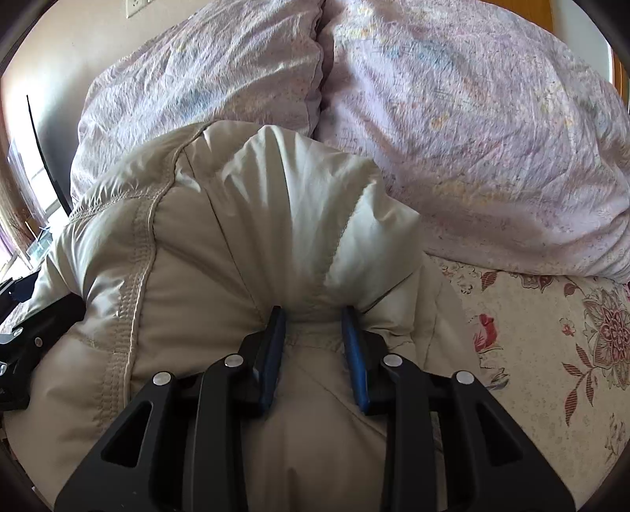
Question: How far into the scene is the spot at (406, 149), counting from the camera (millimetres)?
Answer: roughly 201 mm

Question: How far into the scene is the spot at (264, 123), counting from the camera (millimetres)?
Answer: roughly 221 mm

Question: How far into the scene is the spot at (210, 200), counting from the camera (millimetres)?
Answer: roughly 115 mm

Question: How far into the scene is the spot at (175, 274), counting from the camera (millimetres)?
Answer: roughly 102 mm

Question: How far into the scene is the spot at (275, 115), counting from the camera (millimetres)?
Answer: roughly 221 mm

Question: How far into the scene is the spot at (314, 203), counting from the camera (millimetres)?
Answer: roughly 113 mm

